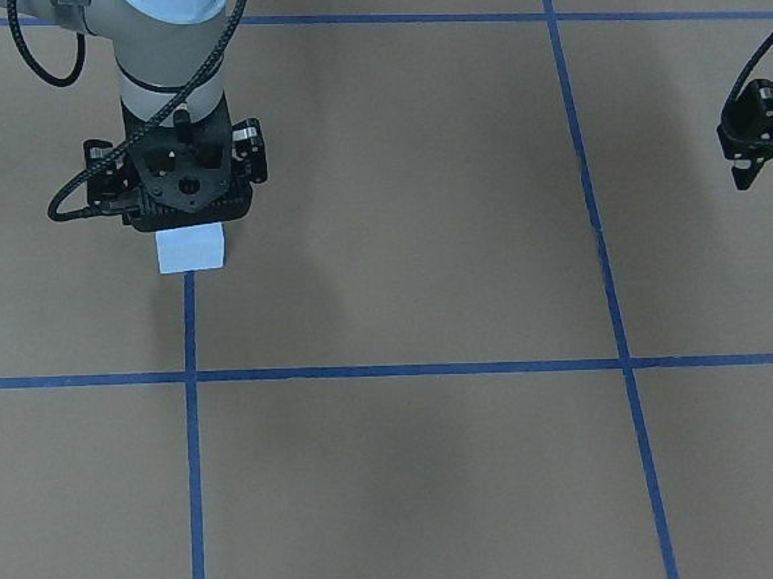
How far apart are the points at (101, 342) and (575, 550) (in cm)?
44.9
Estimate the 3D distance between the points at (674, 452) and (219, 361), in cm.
41.5
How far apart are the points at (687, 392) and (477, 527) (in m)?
0.240
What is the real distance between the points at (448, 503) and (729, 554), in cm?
24.0
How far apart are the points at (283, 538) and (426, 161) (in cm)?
40.0
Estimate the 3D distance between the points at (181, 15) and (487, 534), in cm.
50.8
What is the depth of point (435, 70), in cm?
98.5
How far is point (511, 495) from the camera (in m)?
0.808
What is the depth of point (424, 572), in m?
0.776
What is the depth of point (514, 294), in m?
0.886
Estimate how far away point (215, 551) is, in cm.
77.5
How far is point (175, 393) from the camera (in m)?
0.825
